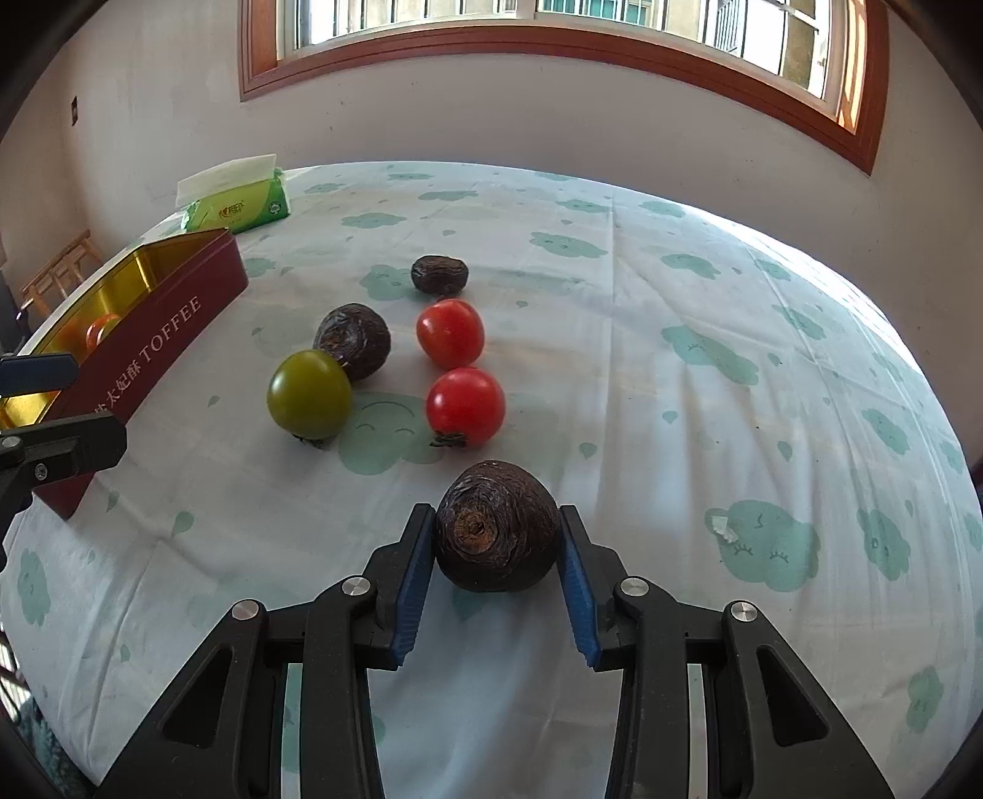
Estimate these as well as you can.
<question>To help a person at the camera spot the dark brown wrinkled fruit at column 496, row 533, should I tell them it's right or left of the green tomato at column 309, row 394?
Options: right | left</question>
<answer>right</answer>
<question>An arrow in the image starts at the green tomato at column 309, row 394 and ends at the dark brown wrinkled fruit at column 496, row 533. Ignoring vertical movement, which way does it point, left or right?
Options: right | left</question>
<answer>right</answer>
